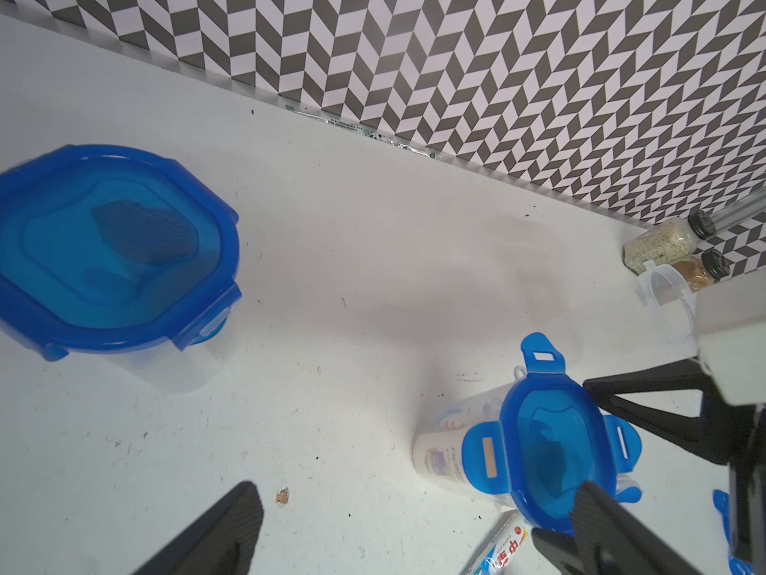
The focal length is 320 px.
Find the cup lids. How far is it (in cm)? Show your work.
Location: (94, 243)
Opposite edges: (88, 145), (102, 353)
Apparent size = sqrt((102 - 88)^2 + (353 - 145)^2) = 208 px
Physical size: about 8.8 cm
Distance from the camera = focal length * physical size / apparent size = 320 * 8.8 / 208 = 13.5 cm
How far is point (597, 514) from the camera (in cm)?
7.8
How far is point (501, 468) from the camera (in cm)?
18.4
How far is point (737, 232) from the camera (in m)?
0.660
